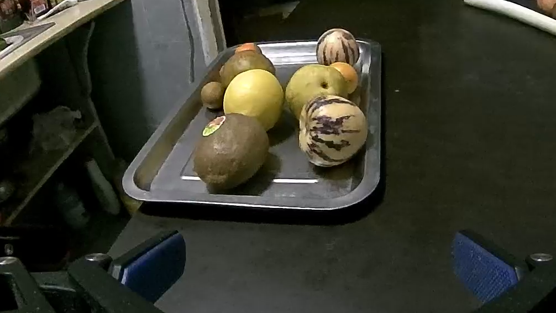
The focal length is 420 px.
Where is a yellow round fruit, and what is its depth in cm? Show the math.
Location: (255, 98)
Endpoints: (228, 84), (283, 108)
Size in pixels = √((283 − 228)² + (108 − 84)²) = 60 px
Real size ≈ 5.4 cm
Distance from the camera = focal length × real size ÷ size in pixels = 420 × 5.4 ÷ 60 = 37.8 cm
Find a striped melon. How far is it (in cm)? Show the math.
Location: (332, 130)
Endpoints: (333, 94), (333, 167)
Size in pixels = 167 − 94 = 73 px
Real size ≈ 5.5 cm
Distance from the camera = focal length × real size ÷ size in pixels = 420 × 5.5 ÷ 73 = 31.6 cm
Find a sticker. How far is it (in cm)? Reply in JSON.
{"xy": [214, 125], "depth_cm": 31.2}
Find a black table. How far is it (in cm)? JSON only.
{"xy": [508, 140], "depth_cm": 34.1}
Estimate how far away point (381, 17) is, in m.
0.628
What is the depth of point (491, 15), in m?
0.609
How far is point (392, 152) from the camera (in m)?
0.344
